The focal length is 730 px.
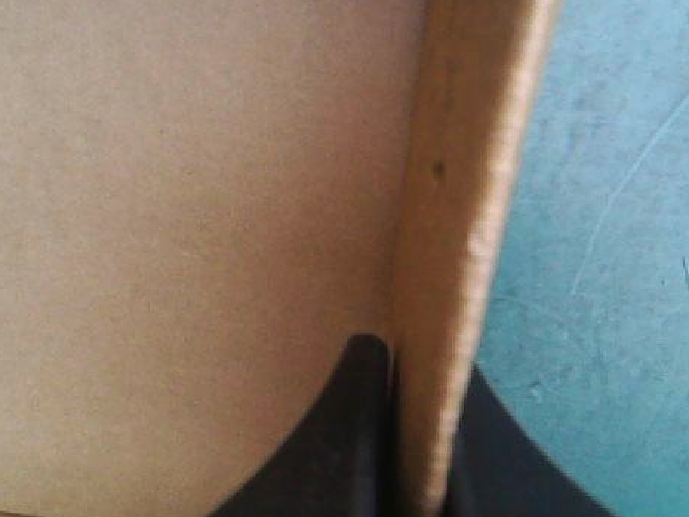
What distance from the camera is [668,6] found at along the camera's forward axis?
0.166 metres

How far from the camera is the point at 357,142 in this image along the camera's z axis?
16.9cm

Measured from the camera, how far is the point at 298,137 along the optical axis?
0.170 meters

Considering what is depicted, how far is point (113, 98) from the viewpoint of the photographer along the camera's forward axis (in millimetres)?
170

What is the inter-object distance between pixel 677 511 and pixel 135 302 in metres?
0.148

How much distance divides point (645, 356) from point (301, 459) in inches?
5.11

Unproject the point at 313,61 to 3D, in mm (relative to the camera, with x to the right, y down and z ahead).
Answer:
(-7, -45, 165)

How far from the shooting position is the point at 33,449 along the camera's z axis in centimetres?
19.1

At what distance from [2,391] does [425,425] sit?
0.438ft

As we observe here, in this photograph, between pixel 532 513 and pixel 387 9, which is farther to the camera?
pixel 387 9

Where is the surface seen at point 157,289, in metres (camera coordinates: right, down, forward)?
(-0.044, 0.007, 0.180)

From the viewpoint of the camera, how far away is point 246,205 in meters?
0.174

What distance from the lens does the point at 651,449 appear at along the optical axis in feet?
0.625

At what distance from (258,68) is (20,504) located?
0.124 metres

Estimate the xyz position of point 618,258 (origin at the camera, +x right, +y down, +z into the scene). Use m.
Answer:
(0.069, 0.000, 0.180)

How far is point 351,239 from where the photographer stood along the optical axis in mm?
174

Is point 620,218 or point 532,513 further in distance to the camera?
point 620,218

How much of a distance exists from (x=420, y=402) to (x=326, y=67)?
9.4 centimetres

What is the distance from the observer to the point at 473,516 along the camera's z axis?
72 millimetres

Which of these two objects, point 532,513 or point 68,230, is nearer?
point 532,513
